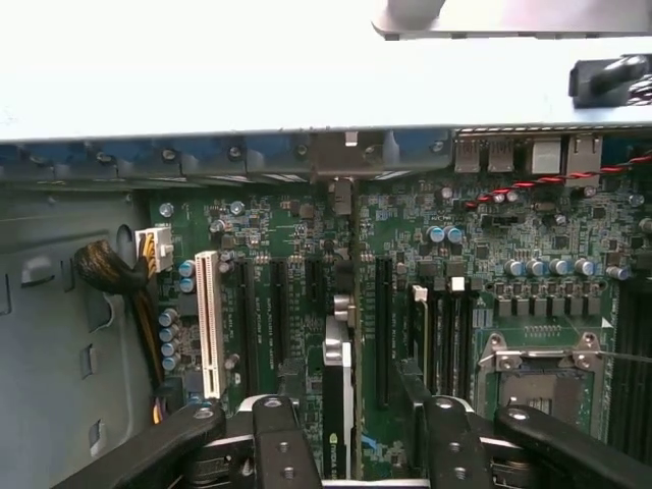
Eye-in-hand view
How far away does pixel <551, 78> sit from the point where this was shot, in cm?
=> 8
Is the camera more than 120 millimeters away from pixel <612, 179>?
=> Yes.
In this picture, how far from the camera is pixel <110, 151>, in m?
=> 0.11
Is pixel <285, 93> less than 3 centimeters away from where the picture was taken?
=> No.
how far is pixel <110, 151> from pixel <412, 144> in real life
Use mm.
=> 85
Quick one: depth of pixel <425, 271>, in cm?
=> 23
